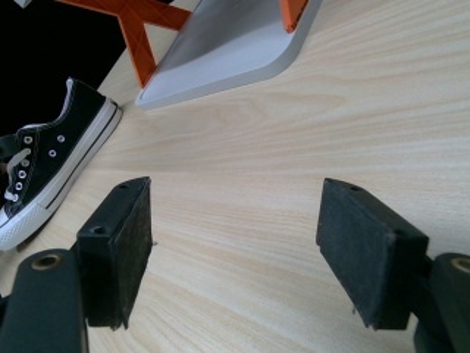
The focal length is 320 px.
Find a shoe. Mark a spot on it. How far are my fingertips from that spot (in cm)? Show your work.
Where the fingertips would meet: pixel (229, 195), depth: about 11.2 cm
Shoe: pixel (62, 143), depth: about 41.7 cm
Ahead = object depth - fingertip depth = 41.7 - 11.2 = 30.5 cm
Right of the fingertips: about -19.4 cm
Down from the fingertips: about -5.0 cm
Total distance = sqrt(ahead^2 + right^2 + down^2) = sqrt(30.5^2 + (-19.4)^2 + (-5.0)^2) = 36.5 cm
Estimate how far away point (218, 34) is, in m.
0.350
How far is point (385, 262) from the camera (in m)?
0.068
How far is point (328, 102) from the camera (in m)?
0.193
